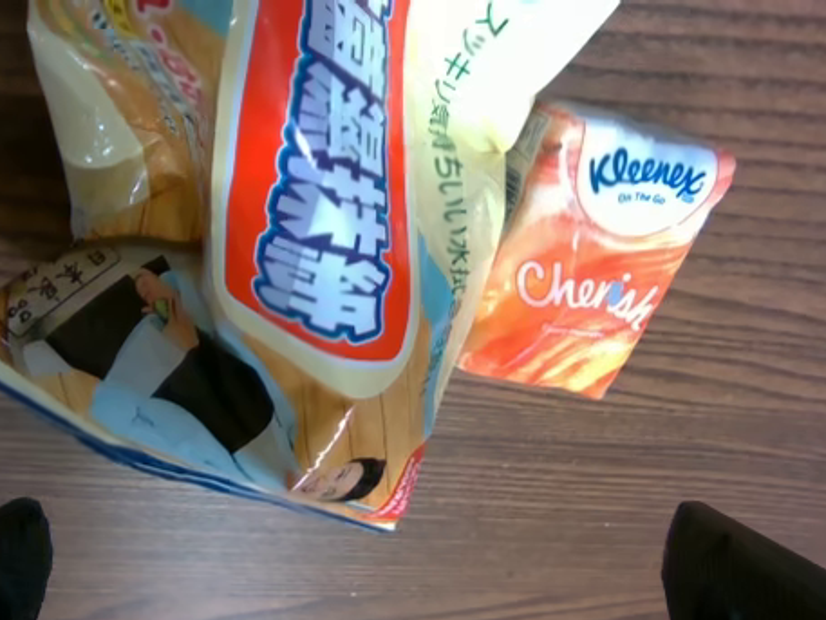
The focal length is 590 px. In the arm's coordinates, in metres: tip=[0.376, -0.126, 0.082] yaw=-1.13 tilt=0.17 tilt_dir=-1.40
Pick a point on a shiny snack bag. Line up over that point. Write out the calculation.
Shiny snack bag: pixel (234, 337)
Where the gripper would land: (320, 425)
Error right in the image ≈ -0.016 m
Error up in the image ≈ 0.014 m
Image right, in the arm's axes = (cos(yaw), sin(yaw)) = (cos(-1.13), sin(-1.13)) = (0.427, -0.904)
Image up, in the arm's axes = (-sin(yaw), cos(yaw)) = (0.904, 0.427)
Move = error right × image right + error up × image up = -0.016 × (0.427, -0.904) + 0.014 × (0.904, 0.427) = (0.006, 0.020) m
Target = tip + move = (0.376, -0.126) + (0.006, 0.020) = (0.382, -0.106) m
Distance to move = √(0.006² + 0.020²) = 0.021 m
Lined up already (within 0.02 m)? 0.021 ≥ 0.02, so no
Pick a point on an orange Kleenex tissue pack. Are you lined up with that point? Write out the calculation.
Orange Kleenex tissue pack: pixel (617, 183)
Where the gripper would land: (320, 425)
Error right in the image ≈ 0.075 m
Error up in the image ≈ 0.040 m
Image right, in the arm's axes = (cos(yaw), sin(yaw)) = (cos(-1.13), sin(-1.13)) = (0.427, -0.904)
Image up, in the arm's axes = (-sin(yaw), cos(yaw)) = (0.904, 0.427)
Move = error right × image right + error up × image up = 0.075 × (0.427, -0.904) + 0.040 × (0.904, 0.427) = (0.068, -0.051) m
Target = tip + move = (0.376, -0.126) + (0.068, -0.051) = (0.444, -0.177) m
Distance to move = √(0.068² + (-0.051)²) = 0.085 m
Lined up (within 0.02 m)? 0.085 ≥ 0.02, so no
